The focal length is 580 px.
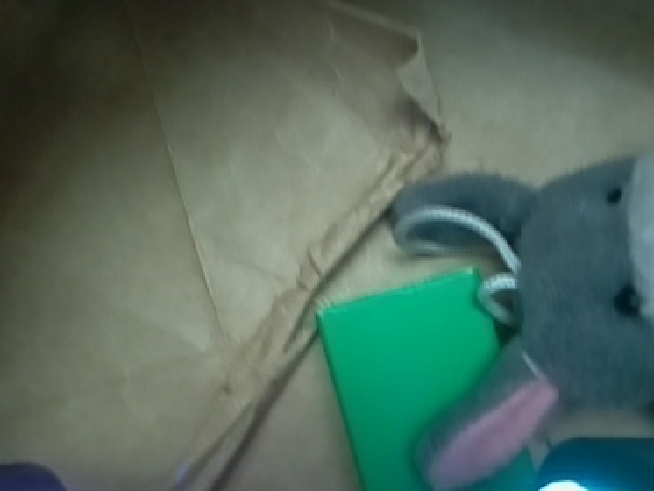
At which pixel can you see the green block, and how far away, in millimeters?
(384,376), 98 millimeters

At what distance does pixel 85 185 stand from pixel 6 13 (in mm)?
45

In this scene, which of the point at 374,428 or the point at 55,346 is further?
the point at 55,346

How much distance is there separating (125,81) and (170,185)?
26mm

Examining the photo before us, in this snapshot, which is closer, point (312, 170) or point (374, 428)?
point (374, 428)

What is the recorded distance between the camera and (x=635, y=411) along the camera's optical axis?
109 mm

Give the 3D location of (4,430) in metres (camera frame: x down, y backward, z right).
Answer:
(0.040, -0.116, -0.070)

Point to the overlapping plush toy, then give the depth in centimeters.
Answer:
[635,307], 7.8 centimeters

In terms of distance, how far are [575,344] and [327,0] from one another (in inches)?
3.24

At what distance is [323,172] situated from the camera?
0.117 meters

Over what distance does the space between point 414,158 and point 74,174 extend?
7.3 cm

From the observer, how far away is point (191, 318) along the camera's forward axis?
0.381ft

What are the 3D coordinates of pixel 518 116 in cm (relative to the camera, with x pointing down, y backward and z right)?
(-2.5, -11.6, 3.7)

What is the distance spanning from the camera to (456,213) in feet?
0.321

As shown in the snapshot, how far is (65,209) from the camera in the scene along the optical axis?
0.403ft

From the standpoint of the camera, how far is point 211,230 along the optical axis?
0.119 meters

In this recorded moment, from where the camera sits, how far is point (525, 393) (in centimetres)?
8.7

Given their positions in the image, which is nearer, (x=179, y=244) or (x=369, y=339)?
(x=369, y=339)

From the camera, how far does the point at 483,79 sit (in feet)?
0.386
